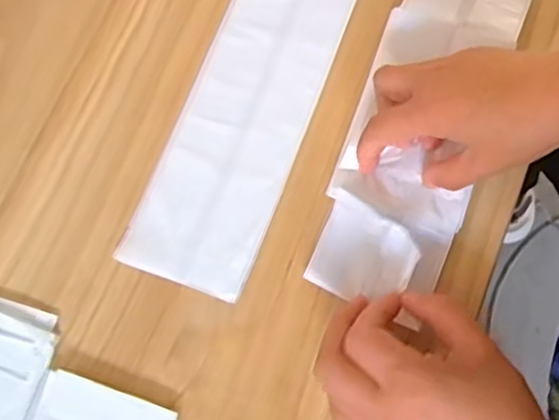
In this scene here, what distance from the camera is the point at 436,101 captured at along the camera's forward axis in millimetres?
345

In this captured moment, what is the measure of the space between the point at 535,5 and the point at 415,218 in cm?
16.5

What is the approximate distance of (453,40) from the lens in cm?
39.8

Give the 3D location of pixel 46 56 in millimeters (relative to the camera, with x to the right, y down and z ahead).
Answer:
(-156, -108, 488)

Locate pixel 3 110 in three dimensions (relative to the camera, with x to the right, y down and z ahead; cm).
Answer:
(-18.1, -7.1, 49.1)

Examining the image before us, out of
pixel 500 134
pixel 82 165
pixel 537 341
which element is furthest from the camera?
pixel 537 341

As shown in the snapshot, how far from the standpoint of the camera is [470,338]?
354 mm

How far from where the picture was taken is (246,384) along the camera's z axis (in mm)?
423

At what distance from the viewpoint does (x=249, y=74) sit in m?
0.443

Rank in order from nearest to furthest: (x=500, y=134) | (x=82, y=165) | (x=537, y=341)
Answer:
(x=500, y=134)
(x=82, y=165)
(x=537, y=341)

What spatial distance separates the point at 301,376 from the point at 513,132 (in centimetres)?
19.3

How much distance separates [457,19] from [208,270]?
22.0 centimetres

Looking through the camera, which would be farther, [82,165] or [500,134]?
[82,165]

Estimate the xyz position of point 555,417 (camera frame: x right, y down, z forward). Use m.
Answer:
(0.195, 0.146, 0.462)

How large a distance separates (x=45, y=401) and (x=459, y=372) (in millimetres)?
246

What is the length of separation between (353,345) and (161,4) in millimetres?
271

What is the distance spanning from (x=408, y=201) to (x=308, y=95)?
0.097 m

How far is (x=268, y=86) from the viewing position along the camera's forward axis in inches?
17.31

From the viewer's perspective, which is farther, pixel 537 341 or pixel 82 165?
pixel 537 341

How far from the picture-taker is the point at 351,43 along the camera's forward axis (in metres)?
0.432

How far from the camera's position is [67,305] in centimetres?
45.6

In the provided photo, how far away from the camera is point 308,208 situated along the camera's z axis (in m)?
0.428
